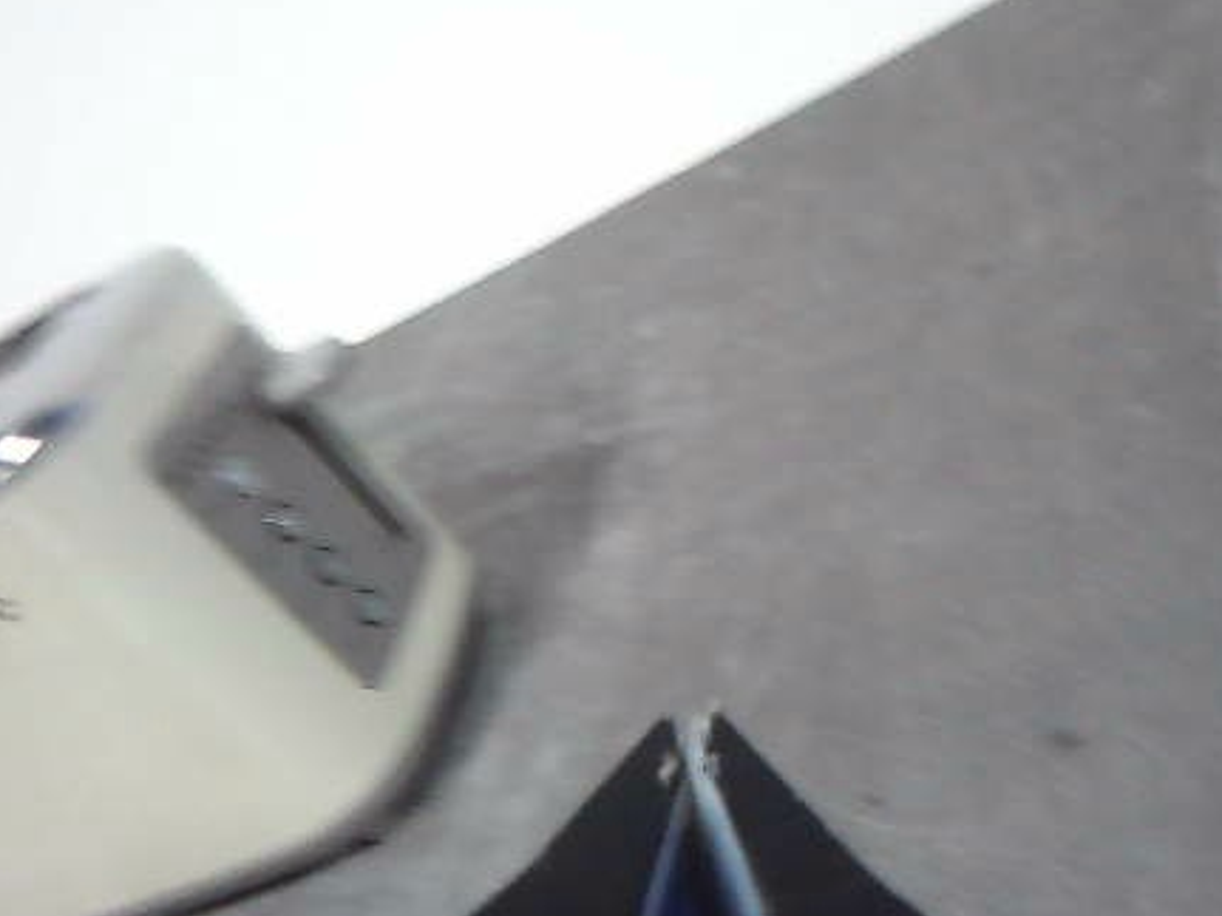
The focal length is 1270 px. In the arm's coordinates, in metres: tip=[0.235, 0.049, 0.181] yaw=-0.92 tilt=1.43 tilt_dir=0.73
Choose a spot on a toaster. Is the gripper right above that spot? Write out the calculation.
Toaster: at (77, 682)
Going straight down, the gripper lands: below the image
Error right in the image ≈ -0.236 m
Error up in the image ≈ 0.211 m
Image right, in the arm's axes = (cos(yaw), sin(yaw)) = (cos(-0.92), sin(-0.92)) = (0.606, -0.796)
Image up, in the arm's axes = (-sin(yaw), cos(yaw)) = (0.796, 0.606)
Move = error right × image right + error up × image up = -0.236 × (0.606, -0.796) + 0.211 × (0.796, 0.606) = (0.025, 0.316) m
Target = tip + move = (0.235, 0.049) + (0.025, 0.316) = (0.260, 0.365) m
Distance to move = √(0.025² + 0.316²) = 0.317 m
Lined up (within 0.02 m)? 0.317 ≥ 0.02, so no
